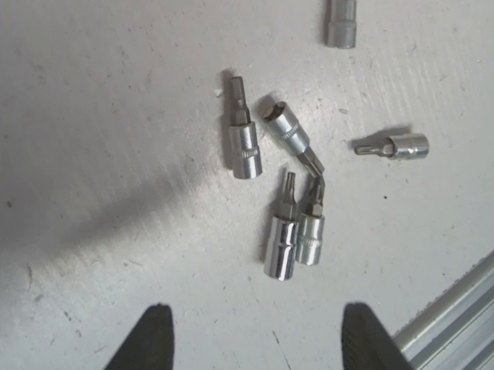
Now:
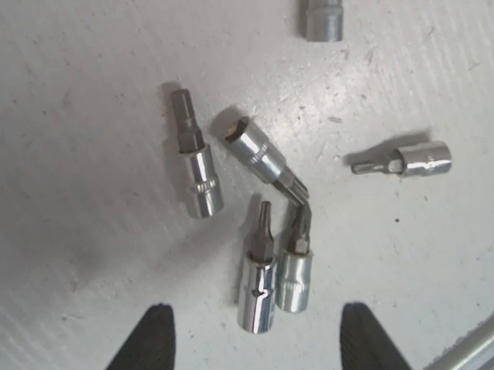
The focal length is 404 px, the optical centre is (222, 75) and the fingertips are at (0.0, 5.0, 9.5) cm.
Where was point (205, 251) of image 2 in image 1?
[240, 212]
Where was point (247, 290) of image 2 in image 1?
[274, 245]
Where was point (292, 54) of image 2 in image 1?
[315, 56]
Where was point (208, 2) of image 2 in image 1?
[259, 11]
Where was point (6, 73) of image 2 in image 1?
[105, 53]
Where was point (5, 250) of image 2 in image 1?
[86, 200]
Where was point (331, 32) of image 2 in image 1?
[348, 40]
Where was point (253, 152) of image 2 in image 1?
[286, 130]
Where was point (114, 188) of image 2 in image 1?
[176, 153]
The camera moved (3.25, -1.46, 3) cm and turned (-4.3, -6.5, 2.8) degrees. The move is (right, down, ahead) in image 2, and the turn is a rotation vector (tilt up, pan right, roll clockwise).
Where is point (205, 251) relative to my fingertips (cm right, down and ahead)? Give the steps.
Same point in image 1: (240, 212)
Lens distortion: small
With the camera's turn undone = (240, 212) rotated by (4.3, 6.5, -2.8) degrees = (291, 178)
Shift in x = 291 - 205 = 86 px
Pixels from centre = 291 - 222 = 69 px
Depth = (focal length × move right - pixels from centre × move ahead) / shift = (404 × 3.25 - 69 × 3) / 86 = (1313 - 207) / 86 = 1106 / 86 = 12.9 cm
Right of the camera ≈ -0.6 cm
Down from the camera ≈ 5.2 cm
From the fingertips = (right, down, depth) - fingertips = (-0.6, 5.2, 12.9) - (0.0, 5.0, 9.5) = (-0.6, 0.2, 3.4) cm
Would closing now pinch that exact spot? no
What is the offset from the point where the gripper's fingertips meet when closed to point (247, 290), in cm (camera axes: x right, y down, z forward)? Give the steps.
Same point in image 1: (274, 245)
Lens distortion: small
With the camera's turn undone = (274, 245) rotated by (4.3, 6.5, -2.8) degrees = (327, 210)
Shift in x = 327 - 247 = 80 px
Pixels from centre = 327 - 222 = 105 px
Depth = (focal length × move right - pixels from centre × move ahead) / shift = (404 × 3.25 - 105 × 3) / 80 = (1313 - 315) / 80 = 998 / 80 = 12.5 cm
Right of the camera ≈ 0.7 cm
Down from the camera ≈ 6.2 cm
From the fingertips = (right, down, depth) - fingertips = (0.7, 6.2, 12.5) - (0.0, 5.0, 9.5) = (0.7, 1.2, 3.0) cm
Would closing now pinch that exact spot? no
